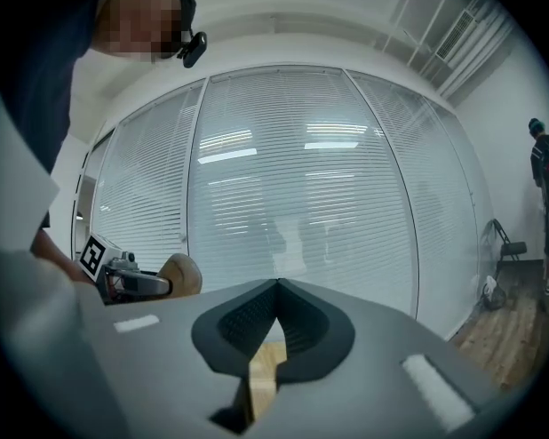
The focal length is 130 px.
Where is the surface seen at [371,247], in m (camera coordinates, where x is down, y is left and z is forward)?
(0.130, -0.434, 0.516)

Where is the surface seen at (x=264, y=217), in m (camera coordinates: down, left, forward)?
(-0.009, 0.043, 0.564)

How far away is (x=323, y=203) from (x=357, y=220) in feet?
0.57

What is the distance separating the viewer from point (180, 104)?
0.72 m

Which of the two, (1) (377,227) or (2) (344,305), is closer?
(2) (344,305)

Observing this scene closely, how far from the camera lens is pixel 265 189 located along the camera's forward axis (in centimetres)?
58.3

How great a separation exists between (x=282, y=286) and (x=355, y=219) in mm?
572

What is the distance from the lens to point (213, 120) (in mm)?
670

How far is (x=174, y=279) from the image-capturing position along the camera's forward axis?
165 mm

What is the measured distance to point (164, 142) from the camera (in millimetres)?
662

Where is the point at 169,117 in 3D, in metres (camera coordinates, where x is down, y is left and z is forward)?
(-0.766, 0.814, 0.706)

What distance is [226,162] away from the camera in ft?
2.01

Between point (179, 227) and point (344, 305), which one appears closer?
point (344, 305)

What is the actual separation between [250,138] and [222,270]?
0.66 meters

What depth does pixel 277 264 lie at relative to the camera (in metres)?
0.53

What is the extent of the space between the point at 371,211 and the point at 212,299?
26.96 inches

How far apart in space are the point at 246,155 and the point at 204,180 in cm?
24.4

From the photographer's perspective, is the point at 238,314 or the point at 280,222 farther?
the point at 280,222

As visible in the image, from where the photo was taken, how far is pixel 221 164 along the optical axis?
2.012ft

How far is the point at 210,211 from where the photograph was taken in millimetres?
579

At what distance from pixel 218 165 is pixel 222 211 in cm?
23.8
